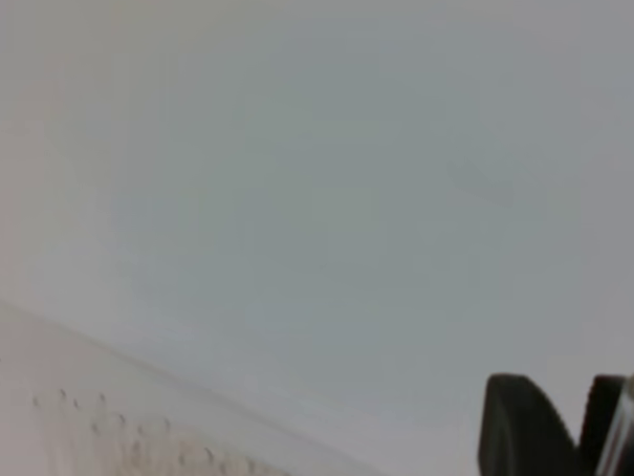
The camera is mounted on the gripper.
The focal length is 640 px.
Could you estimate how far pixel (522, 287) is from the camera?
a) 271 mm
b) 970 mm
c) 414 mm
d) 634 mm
c

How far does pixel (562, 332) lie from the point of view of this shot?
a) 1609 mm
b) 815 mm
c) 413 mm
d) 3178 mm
c

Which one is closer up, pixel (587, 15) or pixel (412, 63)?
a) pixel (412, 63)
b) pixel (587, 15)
b

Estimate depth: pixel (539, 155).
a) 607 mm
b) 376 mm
b

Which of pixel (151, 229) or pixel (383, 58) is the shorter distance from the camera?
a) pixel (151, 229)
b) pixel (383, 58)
b

